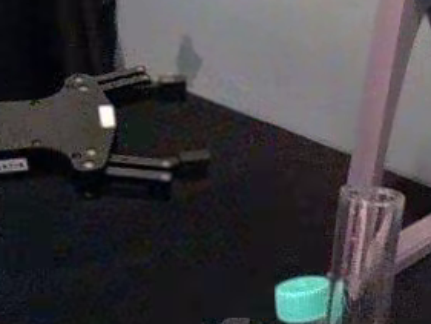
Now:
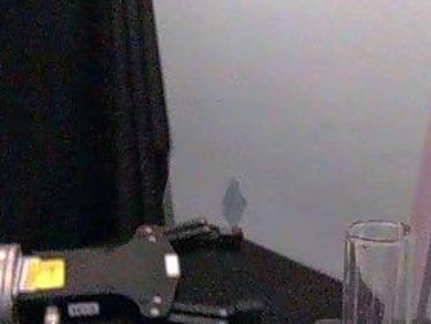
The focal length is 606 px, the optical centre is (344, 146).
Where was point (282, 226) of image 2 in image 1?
[239, 79]
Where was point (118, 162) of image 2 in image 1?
[59, 17]
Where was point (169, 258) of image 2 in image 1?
[103, 109]
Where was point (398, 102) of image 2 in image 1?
out of view
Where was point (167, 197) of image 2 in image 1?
[118, 54]
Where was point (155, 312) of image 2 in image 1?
[89, 166]
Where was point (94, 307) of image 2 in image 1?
[21, 163]
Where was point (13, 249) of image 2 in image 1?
out of view
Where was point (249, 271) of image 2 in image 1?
[205, 126]
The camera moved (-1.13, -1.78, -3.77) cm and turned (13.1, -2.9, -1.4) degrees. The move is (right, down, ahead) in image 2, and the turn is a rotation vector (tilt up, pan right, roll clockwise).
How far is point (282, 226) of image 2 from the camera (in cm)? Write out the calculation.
In image 1: (239, 79)
Lens distortion: small
Without the rotation = (239, 79) rotated by (-13.1, 2.9, 1.4) degrees = (270, 216)
Parallax in x = 270 - 282 = -12 px
Pixels from centre = 270 - 344 = -74 px
Depth = (focal length * move right - pixels from centre * move ahead) / parallax = (606 * (-1.13) - (-74) * (-3.77)) / (-12) = (-684.78 - 278.98) / (-12) = -963.76 / (-12) = 80.3 cm
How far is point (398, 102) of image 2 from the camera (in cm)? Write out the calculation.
In image 1: out of view, so can't triangulate
Depth by eye: about 62.0 cm
